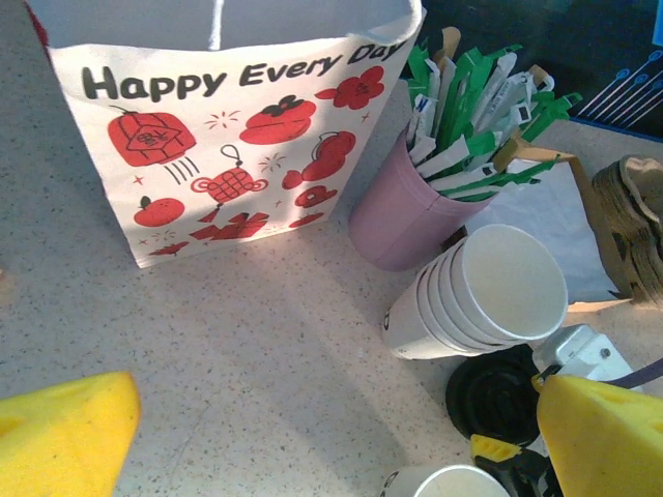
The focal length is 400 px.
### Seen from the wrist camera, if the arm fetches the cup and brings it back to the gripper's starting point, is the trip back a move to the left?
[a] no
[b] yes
b

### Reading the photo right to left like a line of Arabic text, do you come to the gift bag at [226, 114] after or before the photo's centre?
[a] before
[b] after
b

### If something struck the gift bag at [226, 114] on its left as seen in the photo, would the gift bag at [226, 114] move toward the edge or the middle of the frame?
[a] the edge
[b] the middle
b

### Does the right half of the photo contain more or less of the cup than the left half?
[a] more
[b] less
a

